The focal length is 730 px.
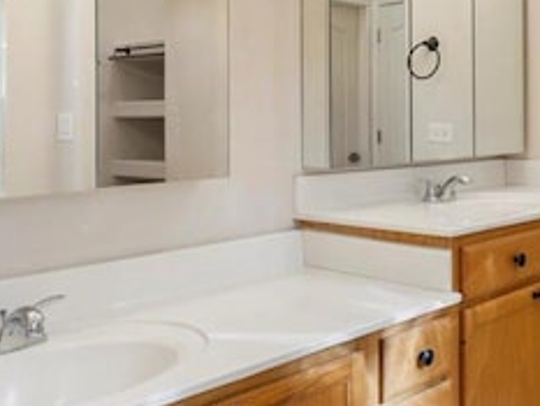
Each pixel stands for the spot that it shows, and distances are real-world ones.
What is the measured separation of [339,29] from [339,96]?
211 millimetres

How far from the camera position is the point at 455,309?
1894mm

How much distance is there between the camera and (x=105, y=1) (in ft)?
5.71

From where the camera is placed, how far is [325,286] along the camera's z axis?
2024 mm

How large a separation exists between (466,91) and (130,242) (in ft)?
4.59

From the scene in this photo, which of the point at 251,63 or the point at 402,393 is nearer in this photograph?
the point at 402,393

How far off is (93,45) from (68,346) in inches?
25.9

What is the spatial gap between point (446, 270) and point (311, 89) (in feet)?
2.31

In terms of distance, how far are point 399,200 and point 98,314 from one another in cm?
114

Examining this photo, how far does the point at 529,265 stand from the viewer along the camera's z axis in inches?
83.4

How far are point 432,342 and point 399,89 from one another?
0.96 m

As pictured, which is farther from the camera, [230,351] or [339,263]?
[339,263]

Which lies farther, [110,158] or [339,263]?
[339,263]

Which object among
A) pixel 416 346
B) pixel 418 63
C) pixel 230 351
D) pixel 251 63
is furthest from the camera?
pixel 418 63

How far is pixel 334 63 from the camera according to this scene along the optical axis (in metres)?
2.22

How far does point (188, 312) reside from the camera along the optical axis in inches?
72.0

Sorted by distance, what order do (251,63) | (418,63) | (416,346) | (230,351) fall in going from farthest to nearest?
(418,63), (251,63), (416,346), (230,351)

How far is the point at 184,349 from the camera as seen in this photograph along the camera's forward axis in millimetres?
1572

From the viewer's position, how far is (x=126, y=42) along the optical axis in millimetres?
1797

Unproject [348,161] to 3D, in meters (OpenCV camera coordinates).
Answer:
(0.26, -0.13, 2.29)

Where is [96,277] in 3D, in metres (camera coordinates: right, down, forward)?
(-0.39, 0.16, 1.83)

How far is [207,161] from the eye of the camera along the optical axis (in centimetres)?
199

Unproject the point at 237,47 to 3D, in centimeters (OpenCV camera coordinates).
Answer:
(-8, -44, 208)
